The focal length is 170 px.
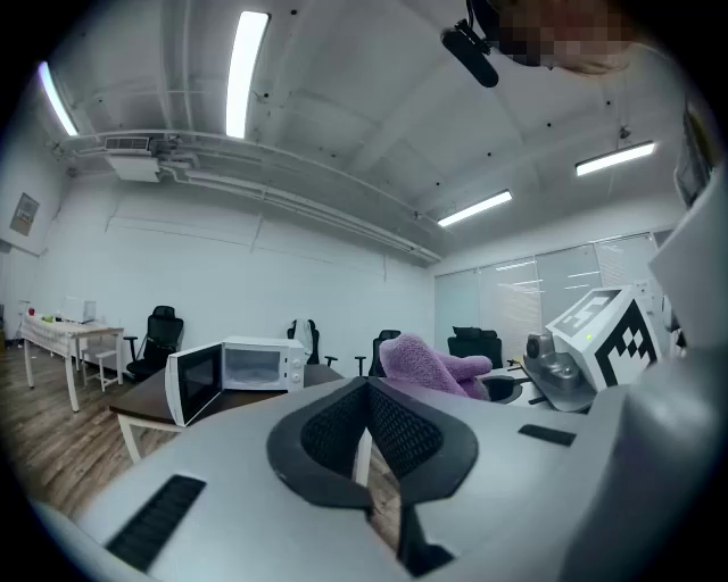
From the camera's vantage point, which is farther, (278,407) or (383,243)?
(383,243)

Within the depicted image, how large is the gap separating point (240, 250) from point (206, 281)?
66.3 cm

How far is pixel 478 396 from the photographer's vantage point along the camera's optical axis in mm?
114

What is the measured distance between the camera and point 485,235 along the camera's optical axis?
10.145ft

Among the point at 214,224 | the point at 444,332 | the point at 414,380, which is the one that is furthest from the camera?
the point at 444,332

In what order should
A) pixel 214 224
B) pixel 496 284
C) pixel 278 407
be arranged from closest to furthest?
pixel 278 407 < pixel 214 224 < pixel 496 284

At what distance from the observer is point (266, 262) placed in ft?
7.887

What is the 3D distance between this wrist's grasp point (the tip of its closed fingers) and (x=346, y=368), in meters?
3.007

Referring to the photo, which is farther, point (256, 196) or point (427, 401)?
point (256, 196)

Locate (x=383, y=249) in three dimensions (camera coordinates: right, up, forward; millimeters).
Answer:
(445, 966, 3679)

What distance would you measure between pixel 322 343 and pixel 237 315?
1351 mm

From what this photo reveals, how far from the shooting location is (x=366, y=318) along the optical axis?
318.7cm

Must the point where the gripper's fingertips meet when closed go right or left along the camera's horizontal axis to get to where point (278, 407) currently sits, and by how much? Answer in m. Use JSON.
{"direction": "left", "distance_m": 0.047}

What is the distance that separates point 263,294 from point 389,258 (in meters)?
2.609

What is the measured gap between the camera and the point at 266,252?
7.932 ft

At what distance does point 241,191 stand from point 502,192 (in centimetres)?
357.8

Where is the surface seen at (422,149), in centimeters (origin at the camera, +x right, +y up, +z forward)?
(93.9, 230.0, 218.7)

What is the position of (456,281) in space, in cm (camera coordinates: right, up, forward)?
(207.2, 27.2, 355.2)

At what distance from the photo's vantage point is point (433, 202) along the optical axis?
3049 millimetres

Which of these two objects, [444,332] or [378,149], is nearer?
[378,149]

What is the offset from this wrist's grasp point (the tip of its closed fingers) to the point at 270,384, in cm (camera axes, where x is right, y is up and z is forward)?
(-49.2, -42.1, 65.7)

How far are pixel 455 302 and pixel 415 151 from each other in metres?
3.039

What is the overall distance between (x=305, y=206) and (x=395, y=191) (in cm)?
187.9

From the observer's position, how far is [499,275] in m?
2.784

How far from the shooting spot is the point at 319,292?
279.0 centimetres

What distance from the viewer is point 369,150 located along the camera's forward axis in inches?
89.65

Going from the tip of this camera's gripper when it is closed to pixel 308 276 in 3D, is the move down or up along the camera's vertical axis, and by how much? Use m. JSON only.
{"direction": "up", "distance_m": 0.328}
